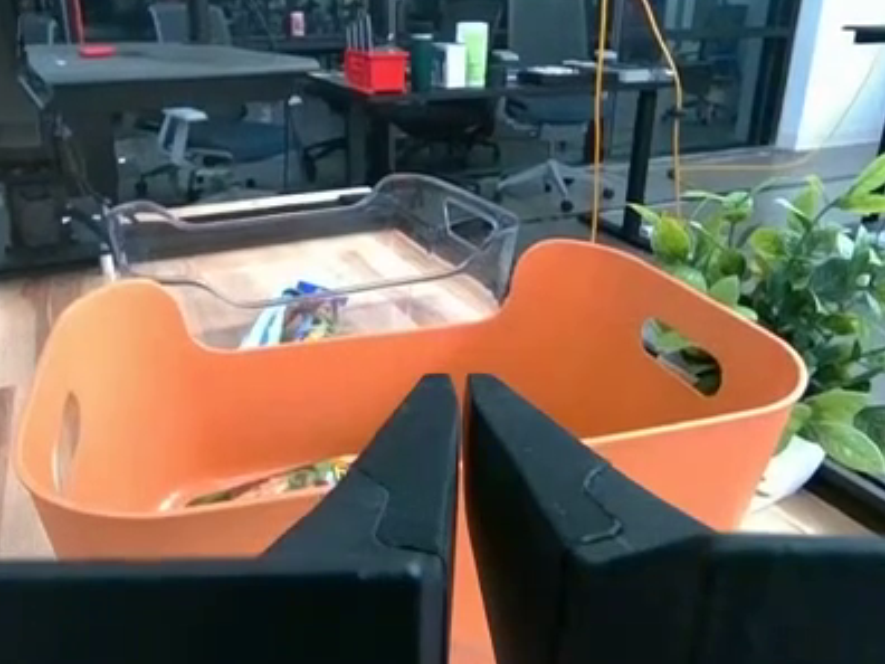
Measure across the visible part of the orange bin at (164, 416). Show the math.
Physical span ≈ 27.4 cm
Edge pixels: (23, 419), (806, 376)
Span in the image = sqrt((806 - 23)^2 + (419 - 376)^2) = 784 px
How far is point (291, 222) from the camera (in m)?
0.811
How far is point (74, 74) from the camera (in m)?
1.149
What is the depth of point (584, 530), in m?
0.060
